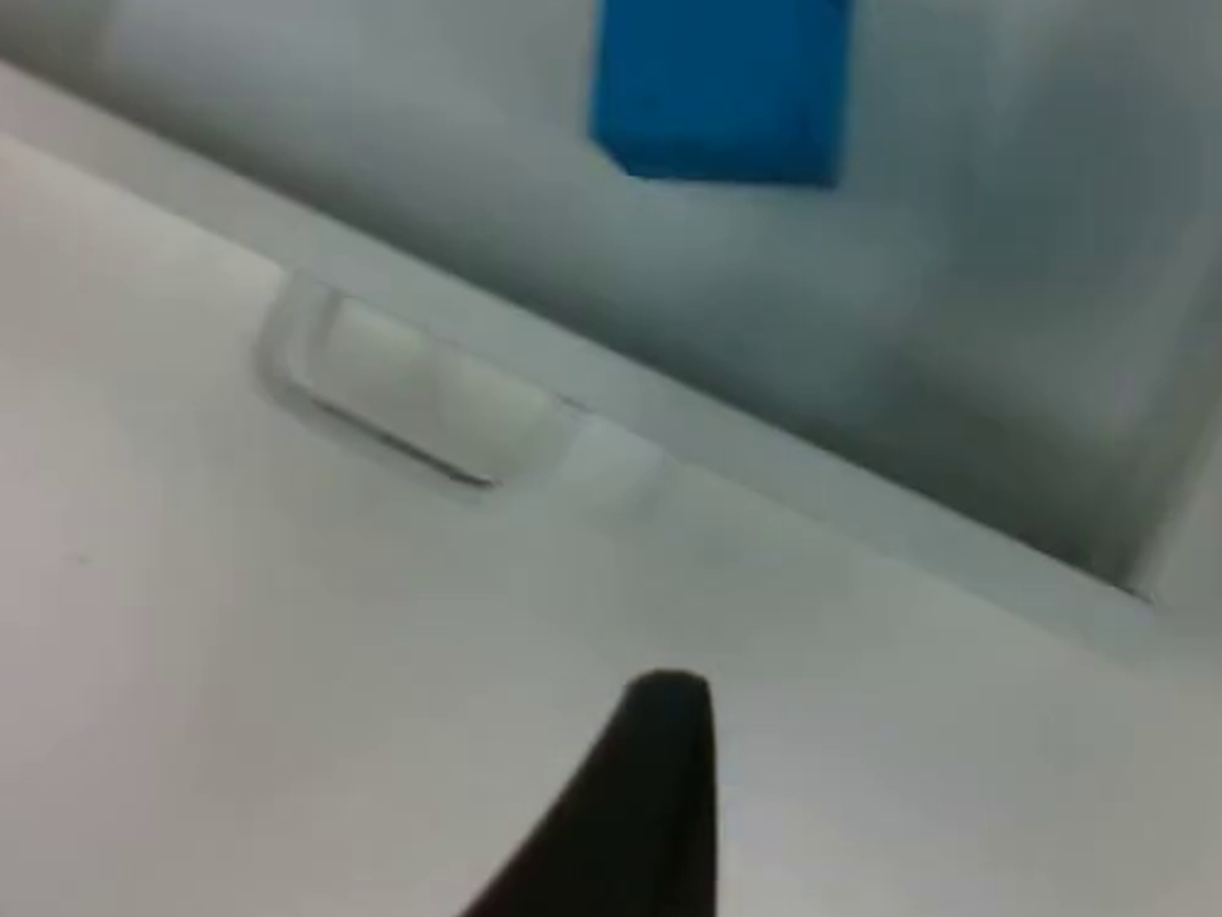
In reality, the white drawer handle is 29 mm wide.
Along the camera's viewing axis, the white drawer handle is 346 mm out.
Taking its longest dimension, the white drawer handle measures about 72 mm.
